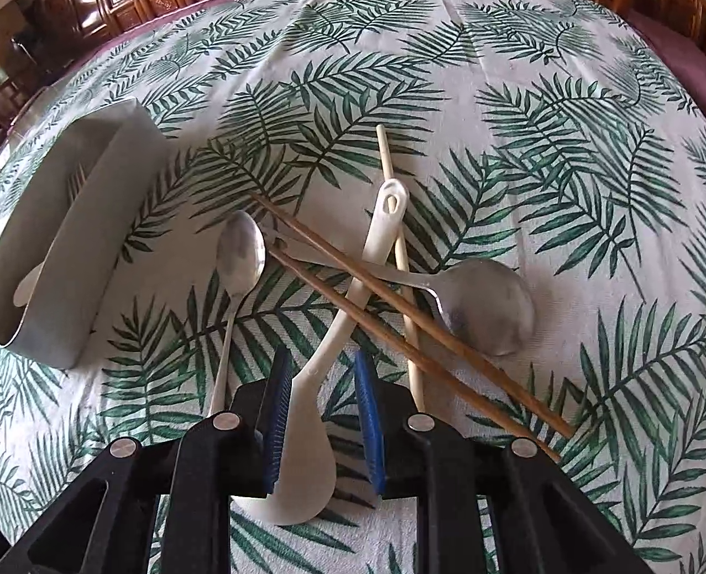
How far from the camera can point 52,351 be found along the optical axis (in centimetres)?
14.7

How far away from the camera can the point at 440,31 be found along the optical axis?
0.861ft

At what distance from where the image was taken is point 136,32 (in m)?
0.843

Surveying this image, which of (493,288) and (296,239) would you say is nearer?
(493,288)

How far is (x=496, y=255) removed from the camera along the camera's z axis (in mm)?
161

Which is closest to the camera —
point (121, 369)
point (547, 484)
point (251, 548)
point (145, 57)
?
point (547, 484)

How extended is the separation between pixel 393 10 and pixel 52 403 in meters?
0.500

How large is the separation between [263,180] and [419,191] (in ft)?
0.318

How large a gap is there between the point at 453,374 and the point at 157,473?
0.394 ft

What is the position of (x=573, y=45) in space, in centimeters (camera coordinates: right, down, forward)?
(24.8, -25.5, 24.0)

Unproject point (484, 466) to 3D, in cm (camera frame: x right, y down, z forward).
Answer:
(3.3, 4.4, 7.1)

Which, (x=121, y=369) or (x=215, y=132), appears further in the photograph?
(x=215, y=132)

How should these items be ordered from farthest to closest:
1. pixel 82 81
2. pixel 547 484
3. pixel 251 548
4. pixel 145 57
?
1. pixel 82 81
2. pixel 145 57
3. pixel 251 548
4. pixel 547 484

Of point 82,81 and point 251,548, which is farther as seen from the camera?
point 82,81

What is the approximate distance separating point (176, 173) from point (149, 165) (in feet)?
0.081

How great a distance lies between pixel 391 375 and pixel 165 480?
0.103 metres

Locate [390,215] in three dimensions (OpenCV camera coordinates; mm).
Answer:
(19, -35, 166)

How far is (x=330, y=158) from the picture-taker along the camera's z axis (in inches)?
7.98

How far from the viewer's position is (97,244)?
0.178m

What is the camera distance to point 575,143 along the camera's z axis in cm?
18.5

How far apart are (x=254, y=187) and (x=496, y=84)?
20.2 cm

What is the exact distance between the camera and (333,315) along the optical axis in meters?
0.161

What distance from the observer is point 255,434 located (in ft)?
0.251
